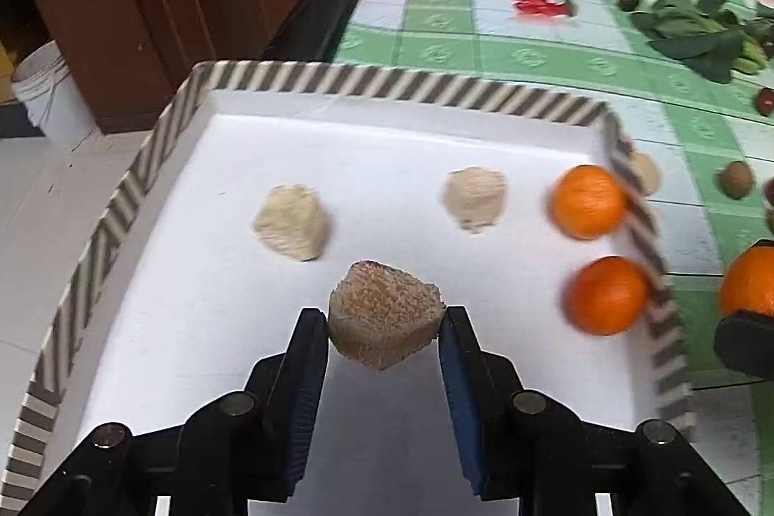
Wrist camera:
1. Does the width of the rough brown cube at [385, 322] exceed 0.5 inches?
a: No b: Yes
b
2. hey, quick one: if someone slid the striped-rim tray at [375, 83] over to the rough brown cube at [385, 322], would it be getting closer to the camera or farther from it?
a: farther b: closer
b
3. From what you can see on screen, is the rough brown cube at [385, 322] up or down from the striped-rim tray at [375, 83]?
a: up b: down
b
